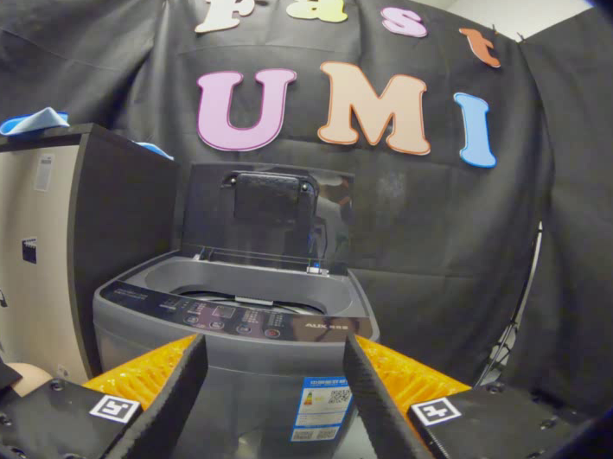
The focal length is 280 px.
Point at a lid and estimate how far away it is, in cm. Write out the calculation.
Position in the image: (269, 210)
Opposite edges: (186, 207), (350, 222)
Span in the image = √((350 - 186)² + (222 - 207)²) = 165 px
True span ≈ 33.8 cm
Depth = focal length × true span / span in the image = 280 × 33.8 / 165 = 57.4 cm
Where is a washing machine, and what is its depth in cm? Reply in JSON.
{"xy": [254, 285], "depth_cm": 49.4}
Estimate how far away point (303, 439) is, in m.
0.252
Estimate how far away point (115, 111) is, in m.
0.727
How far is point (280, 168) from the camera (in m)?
0.554
